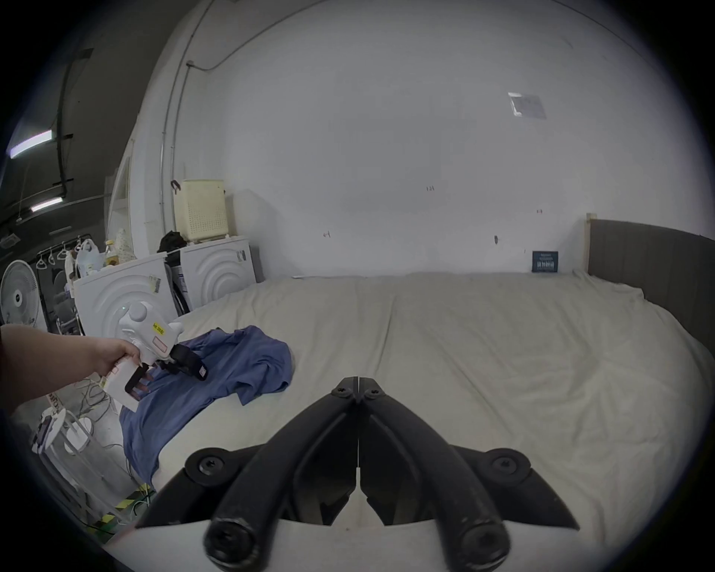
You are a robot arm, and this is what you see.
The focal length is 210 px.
how far away is the spot at (321,314) from the camera in this shot
Answer in a sentence.
The spot at (321,314) lies at roughly 67.3 centimeters from the camera.

is the camera less than 100 centimeters away from the spot at (254,342)
yes

camera to the spot at (185,294) distance pls
Answer in a sentence.
Seen from the camera, the spot at (185,294) lies at a depth of 94.9 centimeters.

